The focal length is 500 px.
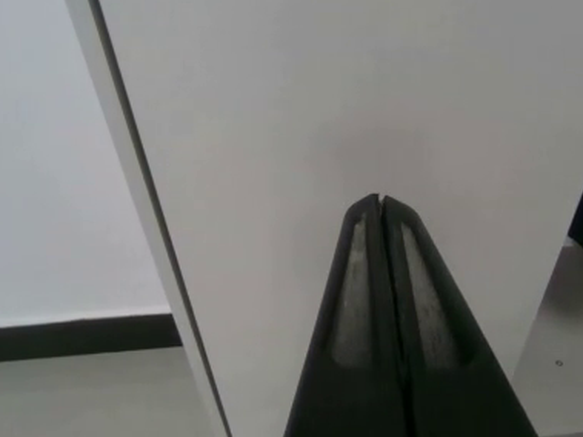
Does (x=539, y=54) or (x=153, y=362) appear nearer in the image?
(x=539, y=54)

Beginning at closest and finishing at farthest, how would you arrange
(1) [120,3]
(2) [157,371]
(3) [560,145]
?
(1) [120,3] → (3) [560,145] → (2) [157,371]

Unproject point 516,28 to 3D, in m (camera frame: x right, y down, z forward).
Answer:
(0.090, -0.076, 0.198)

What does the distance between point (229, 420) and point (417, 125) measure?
0.26 m

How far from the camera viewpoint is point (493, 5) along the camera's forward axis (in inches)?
7.58

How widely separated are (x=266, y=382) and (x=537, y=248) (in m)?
0.20

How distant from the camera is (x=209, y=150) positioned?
22.7 centimetres

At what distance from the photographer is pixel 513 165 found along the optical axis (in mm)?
241

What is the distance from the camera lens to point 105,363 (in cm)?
66.7

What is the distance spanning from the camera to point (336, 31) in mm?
197

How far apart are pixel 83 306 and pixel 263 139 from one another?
0.50 m

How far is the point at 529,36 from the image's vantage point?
7.91 inches

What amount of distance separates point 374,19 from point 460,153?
78 millimetres

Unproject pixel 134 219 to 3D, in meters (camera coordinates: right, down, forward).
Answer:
(-0.165, 0.001, 0.557)

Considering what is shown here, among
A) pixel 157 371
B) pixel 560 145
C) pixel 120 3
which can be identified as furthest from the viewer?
pixel 157 371

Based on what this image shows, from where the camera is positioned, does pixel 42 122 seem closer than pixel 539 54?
No

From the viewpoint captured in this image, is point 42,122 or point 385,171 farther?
point 42,122

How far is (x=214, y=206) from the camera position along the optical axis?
0.25 m

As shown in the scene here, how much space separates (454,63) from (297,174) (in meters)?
0.08

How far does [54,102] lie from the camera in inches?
18.61

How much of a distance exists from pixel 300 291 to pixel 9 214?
394 mm

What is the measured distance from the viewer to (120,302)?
634mm

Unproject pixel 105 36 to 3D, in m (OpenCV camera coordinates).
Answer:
(-0.068, -0.067, 0.195)
